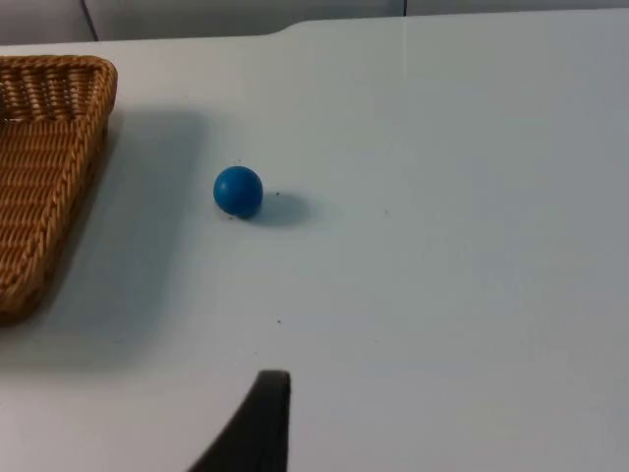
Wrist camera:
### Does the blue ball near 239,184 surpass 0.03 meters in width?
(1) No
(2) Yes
2

